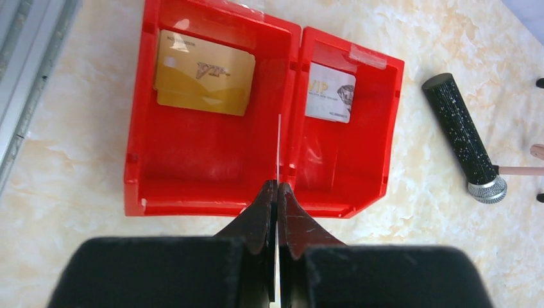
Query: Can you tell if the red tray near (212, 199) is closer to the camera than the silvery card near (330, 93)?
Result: Yes
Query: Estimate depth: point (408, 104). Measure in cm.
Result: 39
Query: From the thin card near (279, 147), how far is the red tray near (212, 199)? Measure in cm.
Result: 8
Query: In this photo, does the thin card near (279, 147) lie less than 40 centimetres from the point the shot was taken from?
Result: Yes
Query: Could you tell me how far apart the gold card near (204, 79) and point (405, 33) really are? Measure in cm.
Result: 29
